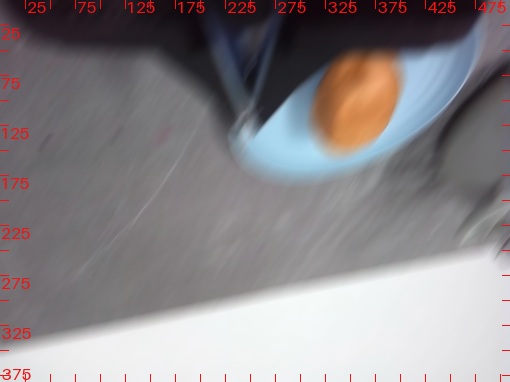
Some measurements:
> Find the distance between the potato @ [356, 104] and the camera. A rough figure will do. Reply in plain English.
The image puts the potato @ [356, 104] at a depth of 249mm.
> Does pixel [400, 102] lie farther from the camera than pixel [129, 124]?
Yes
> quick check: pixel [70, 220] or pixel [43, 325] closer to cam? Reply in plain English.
Of pixel [70, 220] and pixel [43, 325], the one in front from the camera's view is pixel [70, 220].
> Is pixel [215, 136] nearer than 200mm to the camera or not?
No
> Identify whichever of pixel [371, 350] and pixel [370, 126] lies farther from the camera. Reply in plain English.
Of pixel [371, 350] and pixel [370, 126], the one with the larger depth is pixel [371, 350].
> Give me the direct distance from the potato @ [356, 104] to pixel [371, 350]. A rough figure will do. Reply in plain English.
Taking depth into account, the potato @ [356, 104] and pixel [371, 350] are 667mm apart.
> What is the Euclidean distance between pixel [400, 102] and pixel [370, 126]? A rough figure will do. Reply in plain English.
The straight-line distance between pixel [400, 102] and pixel [370, 126] is 91mm.
